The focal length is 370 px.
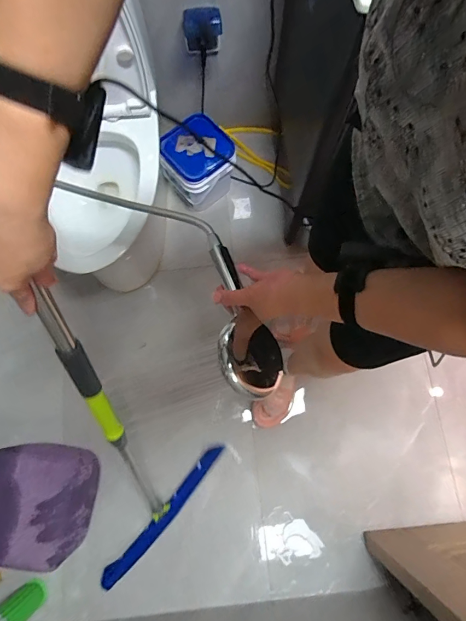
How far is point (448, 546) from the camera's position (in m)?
0.973

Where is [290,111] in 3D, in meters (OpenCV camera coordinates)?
(0.239, -0.830, 1.566)

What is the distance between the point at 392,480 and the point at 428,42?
1284mm

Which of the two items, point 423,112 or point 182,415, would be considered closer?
point 423,112

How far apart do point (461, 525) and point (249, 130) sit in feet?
5.169

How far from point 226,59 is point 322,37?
36.6 cm

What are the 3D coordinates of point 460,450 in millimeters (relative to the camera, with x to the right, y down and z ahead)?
(742, 459, 1208)

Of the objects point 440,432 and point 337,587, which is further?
point 440,432

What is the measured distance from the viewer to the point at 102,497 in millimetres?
1152

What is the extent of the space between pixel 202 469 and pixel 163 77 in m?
1.322

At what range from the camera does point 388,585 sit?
1057mm

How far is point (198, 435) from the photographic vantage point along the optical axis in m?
1.221

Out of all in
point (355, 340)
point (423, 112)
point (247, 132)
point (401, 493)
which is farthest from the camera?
point (247, 132)

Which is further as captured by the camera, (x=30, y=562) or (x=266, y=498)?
(x=266, y=498)

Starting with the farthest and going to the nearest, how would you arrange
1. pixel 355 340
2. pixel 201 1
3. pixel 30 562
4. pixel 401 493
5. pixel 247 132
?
pixel 247 132 > pixel 401 493 > pixel 201 1 > pixel 30 562 > pixel 355 340

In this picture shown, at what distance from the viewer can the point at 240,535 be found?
1.143 metres

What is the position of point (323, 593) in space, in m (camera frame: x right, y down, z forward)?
(0.268, 0.838, 1.085)

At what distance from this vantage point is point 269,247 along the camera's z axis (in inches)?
54.61

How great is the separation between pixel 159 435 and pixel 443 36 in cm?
119.9

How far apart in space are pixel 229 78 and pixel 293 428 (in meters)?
1.245

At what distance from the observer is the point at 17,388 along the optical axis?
131.0 cm

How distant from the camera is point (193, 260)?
1.389 metres

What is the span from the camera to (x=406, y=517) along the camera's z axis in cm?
116.0
